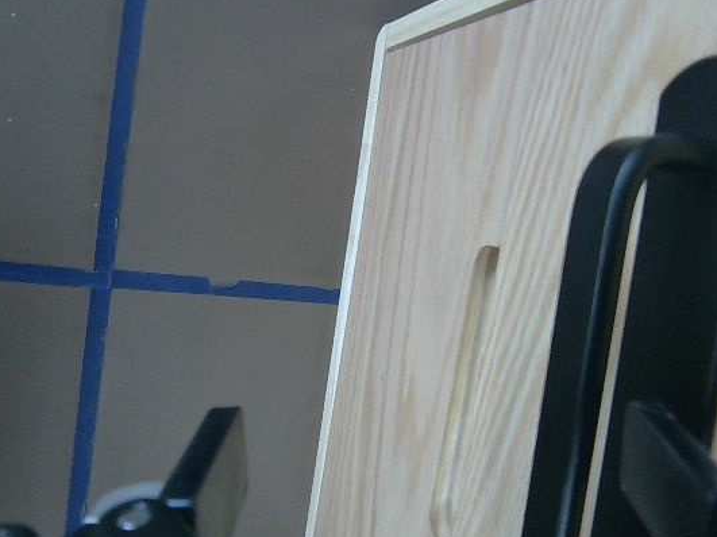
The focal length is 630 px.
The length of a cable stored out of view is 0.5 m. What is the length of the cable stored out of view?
The cable is 0.5 m long.

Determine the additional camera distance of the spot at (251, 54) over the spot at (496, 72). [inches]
4.0 inches

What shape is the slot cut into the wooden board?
It is long and narrow with a rounded end.

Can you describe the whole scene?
A pale wooden panel with light edging fills much of the right side, with a black handle-like bar and dark flat pieces on it. To the left is a grey surface crossed by blue lines. Blurry dark gripper parts appear near the bottom of the view.

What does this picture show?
It shows a light wooden board with a slot cut into it and black parts on top, beside a grey surface marked with blue lines.

